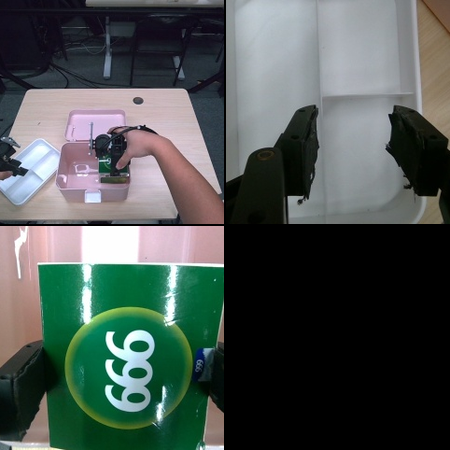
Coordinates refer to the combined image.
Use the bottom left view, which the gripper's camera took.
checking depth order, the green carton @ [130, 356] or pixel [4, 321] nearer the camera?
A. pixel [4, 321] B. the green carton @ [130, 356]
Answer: B
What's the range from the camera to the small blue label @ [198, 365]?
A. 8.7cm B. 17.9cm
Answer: A
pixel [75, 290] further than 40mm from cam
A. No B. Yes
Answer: B
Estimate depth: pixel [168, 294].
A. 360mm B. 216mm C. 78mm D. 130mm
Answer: C
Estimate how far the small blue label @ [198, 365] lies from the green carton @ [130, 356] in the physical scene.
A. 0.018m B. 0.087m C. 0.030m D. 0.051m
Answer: C
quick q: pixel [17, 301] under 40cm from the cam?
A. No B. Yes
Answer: B
